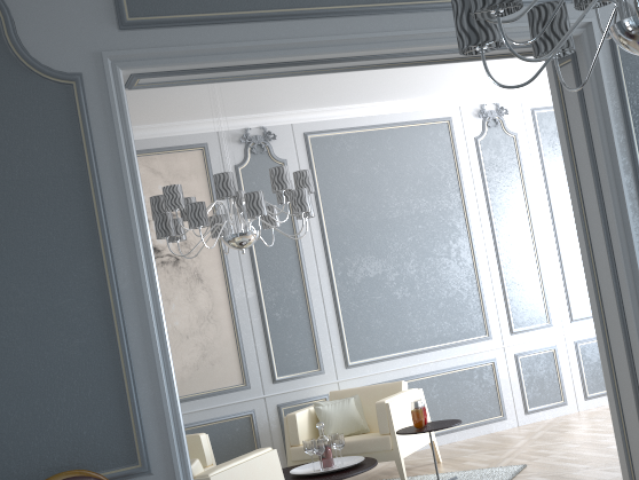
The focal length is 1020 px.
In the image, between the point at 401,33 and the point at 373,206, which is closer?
the point at 401,33

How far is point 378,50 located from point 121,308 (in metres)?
1.46

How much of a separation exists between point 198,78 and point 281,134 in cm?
375

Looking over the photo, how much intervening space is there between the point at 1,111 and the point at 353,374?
4.62m

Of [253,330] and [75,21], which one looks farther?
[253,330]

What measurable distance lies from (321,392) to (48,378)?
429 centimetres

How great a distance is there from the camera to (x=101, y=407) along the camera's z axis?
3.56 m

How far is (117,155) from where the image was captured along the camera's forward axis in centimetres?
369

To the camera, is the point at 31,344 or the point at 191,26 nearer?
the point at 31,344

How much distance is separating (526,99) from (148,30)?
5.35 meters

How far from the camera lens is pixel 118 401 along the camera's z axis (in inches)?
141

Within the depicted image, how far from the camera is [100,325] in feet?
11.8

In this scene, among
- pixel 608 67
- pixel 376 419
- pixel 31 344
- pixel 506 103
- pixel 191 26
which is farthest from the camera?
pixel 506 103

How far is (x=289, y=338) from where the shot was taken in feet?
25.0

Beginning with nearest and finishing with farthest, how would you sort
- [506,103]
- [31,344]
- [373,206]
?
[31,344]
[373,206]
[506,103]

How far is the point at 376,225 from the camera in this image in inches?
314

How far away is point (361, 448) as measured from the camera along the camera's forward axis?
661 cm

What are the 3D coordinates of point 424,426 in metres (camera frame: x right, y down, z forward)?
(0.65, 1.16, 6.24)

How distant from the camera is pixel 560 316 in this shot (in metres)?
8.42

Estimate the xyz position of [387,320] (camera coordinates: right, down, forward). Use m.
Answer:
(0.53, 0.63, 7.90)

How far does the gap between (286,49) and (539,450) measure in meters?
3.95

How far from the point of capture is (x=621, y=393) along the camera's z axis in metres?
4.51

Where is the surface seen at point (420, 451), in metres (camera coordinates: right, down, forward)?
(0.78, 1.64, 7.78)
